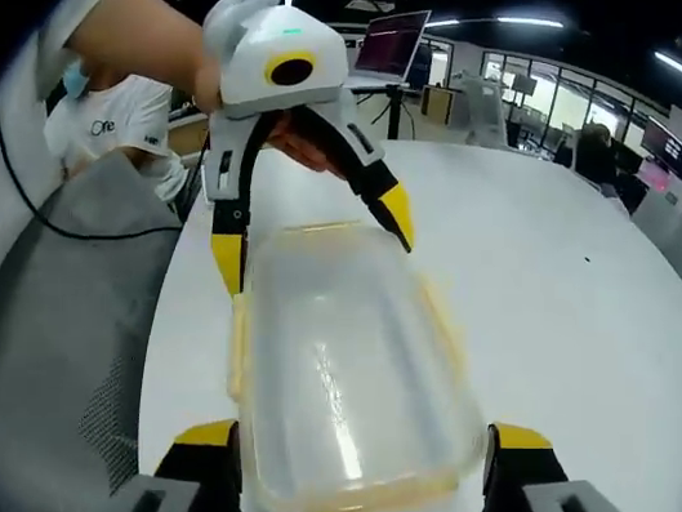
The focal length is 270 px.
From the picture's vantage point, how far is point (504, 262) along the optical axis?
28.5cm

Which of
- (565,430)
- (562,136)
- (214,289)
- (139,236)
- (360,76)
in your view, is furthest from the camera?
(562,136)

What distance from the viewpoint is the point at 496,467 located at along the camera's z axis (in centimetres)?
5.6

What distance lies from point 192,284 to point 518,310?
342 millimetres

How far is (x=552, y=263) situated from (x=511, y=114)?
15.669 ft

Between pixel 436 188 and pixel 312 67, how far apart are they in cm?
33.5

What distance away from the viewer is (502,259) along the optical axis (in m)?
0.29

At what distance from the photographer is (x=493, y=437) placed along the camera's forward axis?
0.08 m

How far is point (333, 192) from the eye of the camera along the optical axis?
1.310ft

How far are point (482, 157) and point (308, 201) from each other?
48.6cm

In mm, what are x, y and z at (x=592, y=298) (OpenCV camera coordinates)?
(325, 42, 237)

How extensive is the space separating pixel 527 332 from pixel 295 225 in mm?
288

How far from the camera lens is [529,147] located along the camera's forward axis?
11.560 ft

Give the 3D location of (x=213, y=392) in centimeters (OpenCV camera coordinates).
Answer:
(-10.0, 10.1, 17.2)

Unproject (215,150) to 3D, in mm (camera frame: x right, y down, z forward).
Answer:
(-83, -73, 159)

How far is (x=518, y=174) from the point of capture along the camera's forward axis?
0.54 m

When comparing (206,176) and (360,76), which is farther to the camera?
(360,76)

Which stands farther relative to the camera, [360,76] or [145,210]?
[360,76]

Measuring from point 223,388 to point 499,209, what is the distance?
443mm

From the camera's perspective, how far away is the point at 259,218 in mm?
351

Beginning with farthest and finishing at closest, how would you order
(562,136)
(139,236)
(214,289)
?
(562,136) → (139,236) → (214,289)

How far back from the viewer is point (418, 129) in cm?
323.0

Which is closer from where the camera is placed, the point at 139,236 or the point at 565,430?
the point at 565,430
